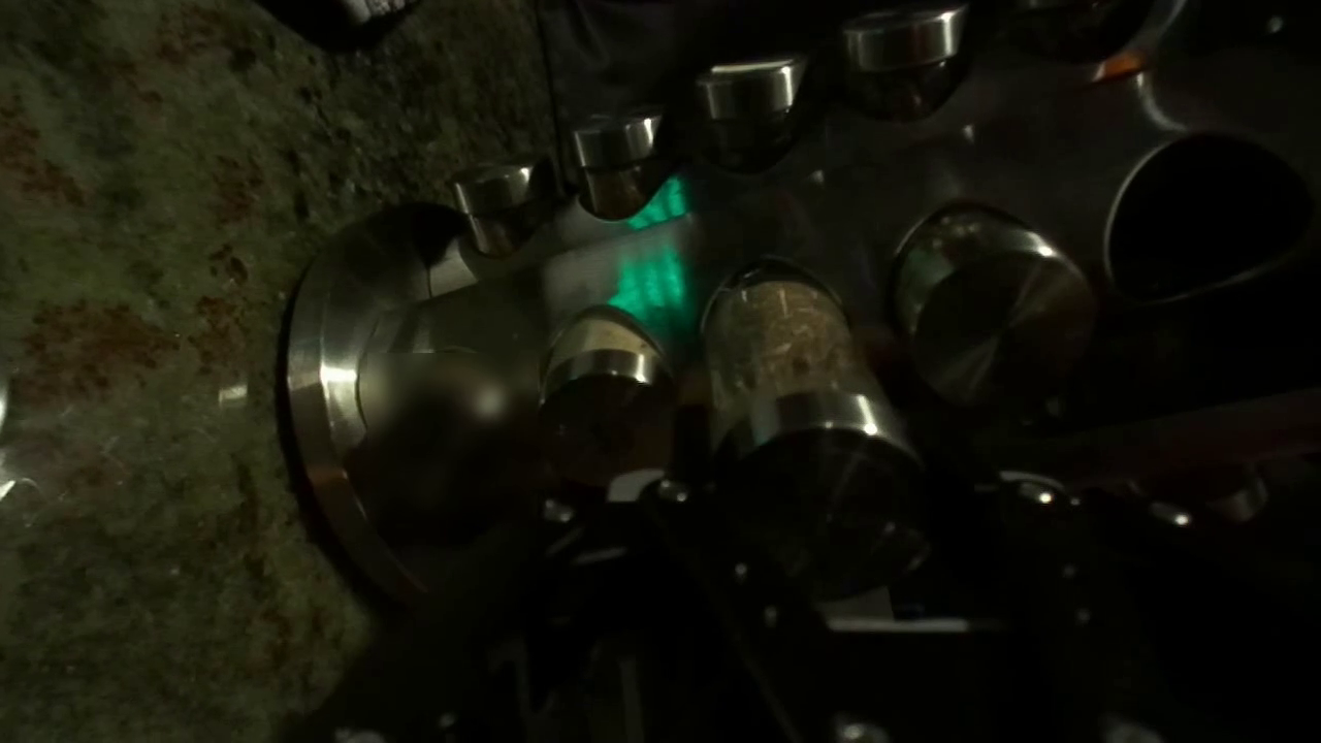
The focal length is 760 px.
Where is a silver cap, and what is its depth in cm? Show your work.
Location: (749, 89)
Edges: (699, 96), (801, 81)
Apparent size = √((801 - 699)² + (96 - 81)²) = 103 px
Actual size ≈ 3.8 cm
Depth = focal length × actual size / apparent size = 760 × 3.8 / 103 = 28.0 cm
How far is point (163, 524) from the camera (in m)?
0.23
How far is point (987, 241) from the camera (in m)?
0.20
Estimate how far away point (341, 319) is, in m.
0.28
